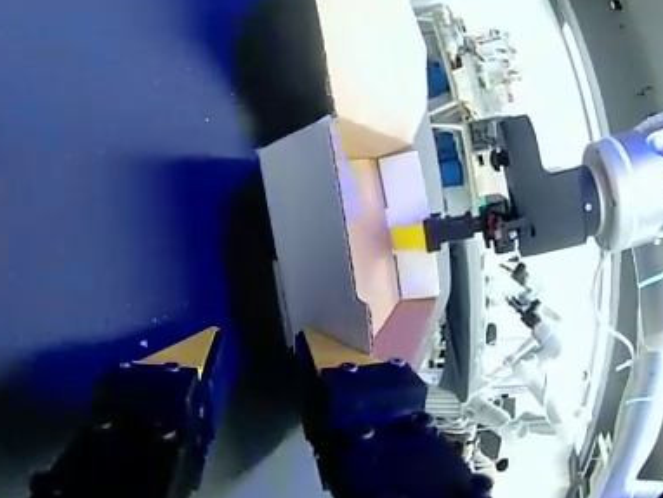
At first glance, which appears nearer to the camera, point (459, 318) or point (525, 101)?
point (459, 318)

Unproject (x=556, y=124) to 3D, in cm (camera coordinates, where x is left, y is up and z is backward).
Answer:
(-307.8, 147.9, -401.5)

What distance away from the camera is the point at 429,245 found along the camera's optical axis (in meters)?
0.306

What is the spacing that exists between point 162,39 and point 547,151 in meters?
5.105

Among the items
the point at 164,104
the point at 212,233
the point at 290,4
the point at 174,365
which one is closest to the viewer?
the point at 174,365

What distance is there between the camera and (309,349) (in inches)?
4.56

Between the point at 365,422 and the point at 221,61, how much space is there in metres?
0.145

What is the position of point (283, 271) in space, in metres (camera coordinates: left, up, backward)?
(0.018, -0.009, -0.140)

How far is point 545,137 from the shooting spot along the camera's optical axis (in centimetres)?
410.0

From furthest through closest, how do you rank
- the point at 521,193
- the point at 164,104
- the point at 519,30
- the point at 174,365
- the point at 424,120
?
the point at 519,30 > the point at 424,120 > the point at 521,193 > the point at 164,104 > the point at 174,365

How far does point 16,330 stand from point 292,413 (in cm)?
13.7

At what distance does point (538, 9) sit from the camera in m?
3.739

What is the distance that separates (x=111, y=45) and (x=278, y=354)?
0.143 meters

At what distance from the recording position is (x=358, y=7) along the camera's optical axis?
140mm

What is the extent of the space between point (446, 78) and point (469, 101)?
39.3 cm

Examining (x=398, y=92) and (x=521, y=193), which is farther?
(x=521, y=193)

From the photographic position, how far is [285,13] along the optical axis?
0.639ft

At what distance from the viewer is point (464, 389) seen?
1395mm

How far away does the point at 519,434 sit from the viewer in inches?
57.23

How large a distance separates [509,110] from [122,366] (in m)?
5.146

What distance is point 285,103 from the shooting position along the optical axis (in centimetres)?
18.4

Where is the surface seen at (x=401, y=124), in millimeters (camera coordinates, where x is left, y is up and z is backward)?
(-50, 83, -237)

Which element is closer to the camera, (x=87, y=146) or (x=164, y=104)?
(x=87, y=146)
